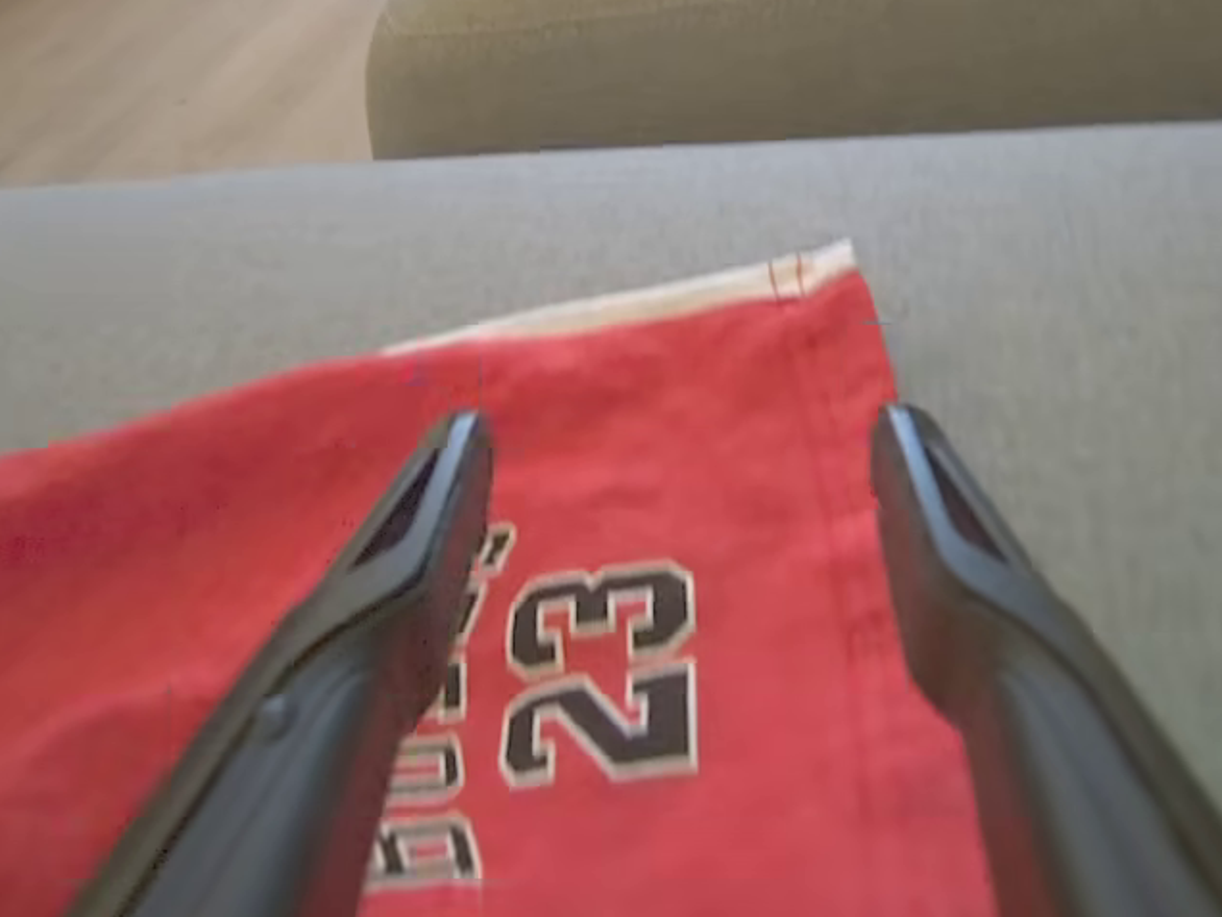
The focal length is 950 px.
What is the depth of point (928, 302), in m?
0.203
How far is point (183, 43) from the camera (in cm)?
147.1
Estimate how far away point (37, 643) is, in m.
0.162
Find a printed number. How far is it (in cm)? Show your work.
Pixel: (640, 746)
Endpoints: (504, 737), (695, 715)
Size in the image = sqrt((695 - 504)**2 + (737 - 715)**2) = 192 px
True size ~ 2.8 cm
Distance = focal length * true size / size in the image = 950 * 2.8 / 192 = 13.9 cm
